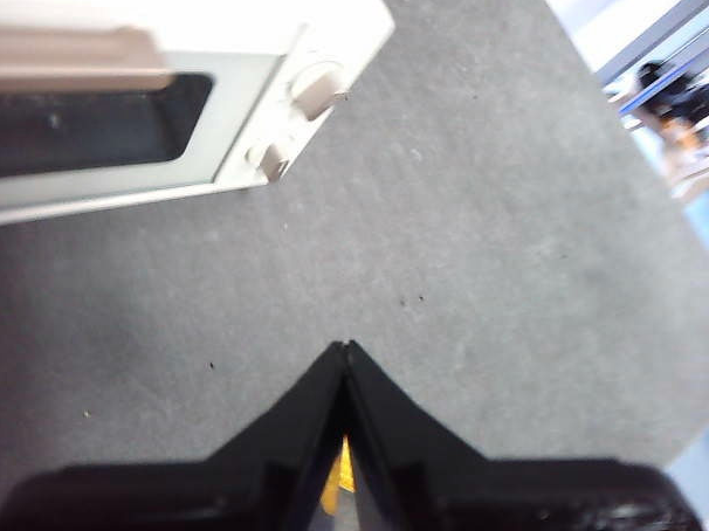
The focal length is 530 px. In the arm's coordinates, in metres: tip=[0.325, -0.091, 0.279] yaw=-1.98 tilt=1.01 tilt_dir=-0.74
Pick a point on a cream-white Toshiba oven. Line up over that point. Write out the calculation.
Cream-white Toshiba oven: pixel (117, 87)
Going straight down, the gripper lands at: (143, 515)
Gap right in the picture ~ -0.071 m
Gap up in the picture ~ 0.143 m
Picture right, in the arm's axes = (cos(yaw), sin(yaw)) = (cos(-1.98), sin(-1.98)) = (-0.398, -0.917)
Picture up, in the arm's axes = (-sin(yaw), cos(yaw)) = (0.917, -0.398)
Move = gap right * picture right + gap up * picture up = -0.071 * (-0.398, -0.917) + 0.143 * (0.917, -0.398) = (0.159, 0.008) m
Target = tip + move = (0.325, -0.091) + (0.159, 0.008) = (0.484, -0.083) m
Length of the move = sqrt(0.159**2 + 0.008**2) = 0.159 m
Lined up before the move (within 0.02 m)? 0.159 >= 0.02, so no
